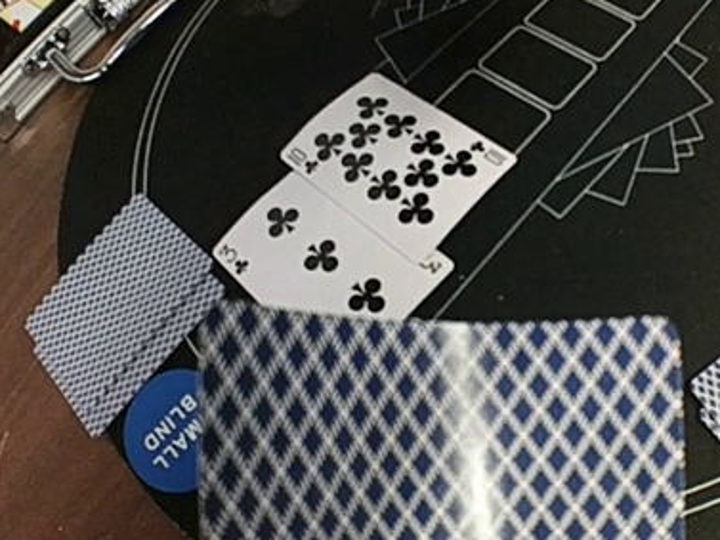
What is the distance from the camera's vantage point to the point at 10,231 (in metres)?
0.315

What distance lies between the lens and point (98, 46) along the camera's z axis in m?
0.359

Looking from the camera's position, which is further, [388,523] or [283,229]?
[283,229]

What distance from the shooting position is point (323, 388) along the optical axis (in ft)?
0.225

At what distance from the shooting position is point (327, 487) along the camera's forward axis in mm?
67

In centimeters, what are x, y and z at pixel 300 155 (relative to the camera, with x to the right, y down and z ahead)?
(-2.7, -5.0, 27.9)

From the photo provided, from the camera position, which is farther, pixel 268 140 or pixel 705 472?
pixel 268 140

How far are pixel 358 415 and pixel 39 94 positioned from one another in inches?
14.25

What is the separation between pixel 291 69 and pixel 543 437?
271mm

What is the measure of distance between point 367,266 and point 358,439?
0.183 metres

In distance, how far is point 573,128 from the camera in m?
0.254

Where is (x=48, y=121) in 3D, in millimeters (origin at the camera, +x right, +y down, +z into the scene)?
(-186, -83, 344)

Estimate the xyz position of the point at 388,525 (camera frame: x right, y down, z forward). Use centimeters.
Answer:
(0.2, 2.8, 6.7)

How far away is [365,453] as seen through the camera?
0.068m

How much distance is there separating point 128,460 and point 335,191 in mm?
139

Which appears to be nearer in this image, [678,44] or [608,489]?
[608,489]

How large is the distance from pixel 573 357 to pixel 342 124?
0.735ft

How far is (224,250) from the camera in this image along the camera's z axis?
0.885 ft

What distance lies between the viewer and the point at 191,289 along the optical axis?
0.266 m

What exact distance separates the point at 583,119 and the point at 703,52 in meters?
0.073

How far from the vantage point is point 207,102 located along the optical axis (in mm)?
311

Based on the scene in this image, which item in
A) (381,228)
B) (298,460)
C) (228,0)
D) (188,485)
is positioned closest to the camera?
(298,460)

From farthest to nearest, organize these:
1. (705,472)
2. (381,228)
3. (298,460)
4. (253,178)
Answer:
(253,178) → (381,228) → (705,472) → (298,460)
